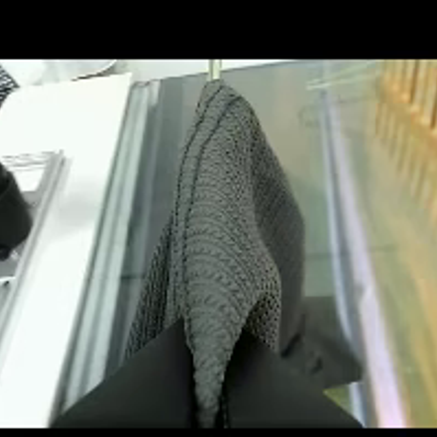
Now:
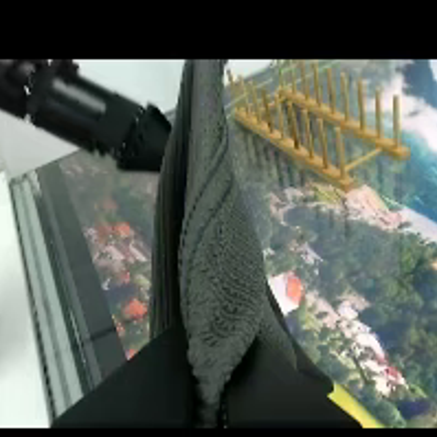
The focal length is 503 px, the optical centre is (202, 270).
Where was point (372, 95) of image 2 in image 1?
out of view
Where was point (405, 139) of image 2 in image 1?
out of view
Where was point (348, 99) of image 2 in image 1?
out of view
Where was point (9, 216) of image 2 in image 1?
[119, 114]
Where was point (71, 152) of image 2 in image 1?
[199, 74]
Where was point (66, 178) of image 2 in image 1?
[185, 97]
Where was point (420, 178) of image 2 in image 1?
out of view
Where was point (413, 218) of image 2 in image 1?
out of view
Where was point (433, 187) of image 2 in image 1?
out of view
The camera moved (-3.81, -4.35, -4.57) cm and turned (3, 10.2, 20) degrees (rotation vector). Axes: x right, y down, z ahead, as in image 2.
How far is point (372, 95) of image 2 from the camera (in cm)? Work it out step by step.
Match in image 1: out of view, so can't triangulate
Depth ≈ 94.2 cm
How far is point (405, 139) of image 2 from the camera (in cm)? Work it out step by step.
Match in image 1: out of view, so can't triangulate
Depth ≈ 81.7 cm
